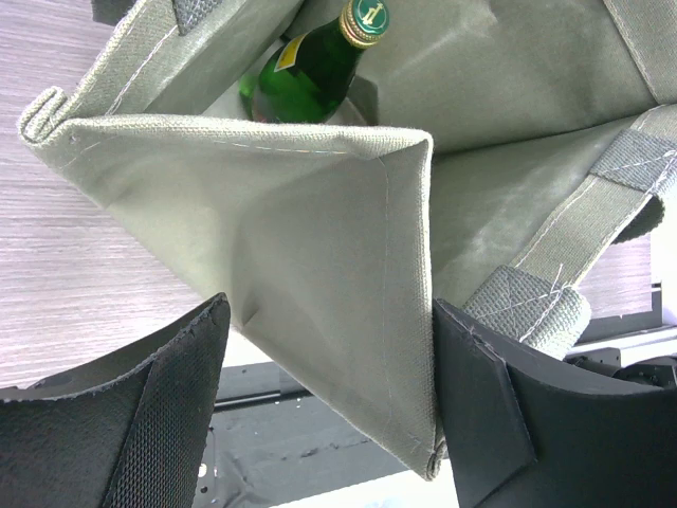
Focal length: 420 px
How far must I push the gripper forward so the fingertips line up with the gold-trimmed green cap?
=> Approx. 17.5 cm
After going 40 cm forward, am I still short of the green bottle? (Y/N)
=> N
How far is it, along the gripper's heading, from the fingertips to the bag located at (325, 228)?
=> Approx. 2.8 cm
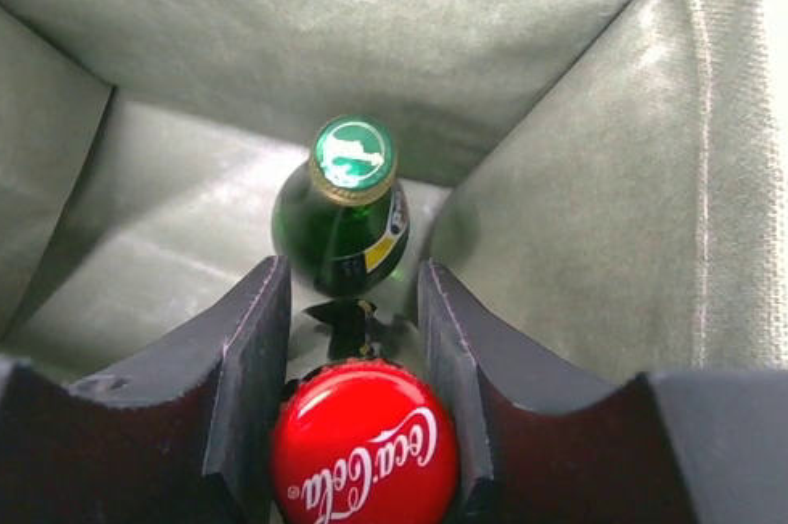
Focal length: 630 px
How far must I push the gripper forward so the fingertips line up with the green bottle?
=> Approx. 4.6 cm
